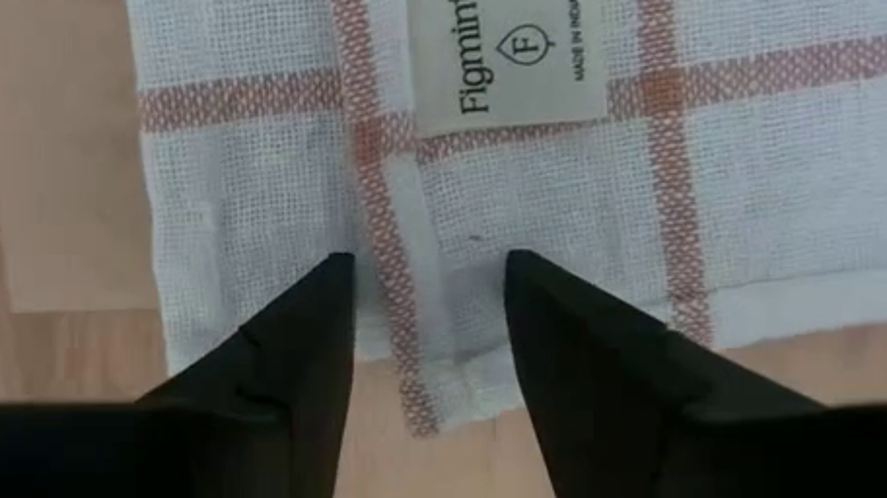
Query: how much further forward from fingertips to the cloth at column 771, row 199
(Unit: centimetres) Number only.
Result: 0.8
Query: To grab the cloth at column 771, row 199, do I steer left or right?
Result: right
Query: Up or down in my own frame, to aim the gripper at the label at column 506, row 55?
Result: up
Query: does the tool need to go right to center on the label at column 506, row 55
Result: Yes.
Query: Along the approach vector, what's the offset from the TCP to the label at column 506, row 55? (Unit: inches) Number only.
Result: 0.4
